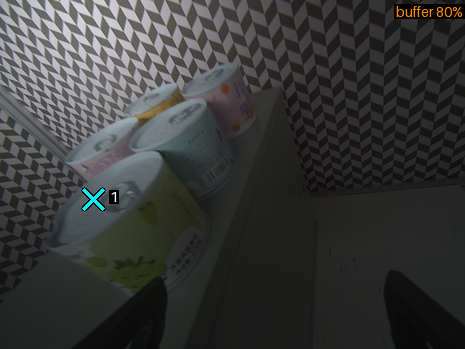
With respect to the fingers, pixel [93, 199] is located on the left.
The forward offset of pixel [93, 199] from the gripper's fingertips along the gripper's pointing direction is 4.6 centimetres.
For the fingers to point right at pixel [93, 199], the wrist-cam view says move up.
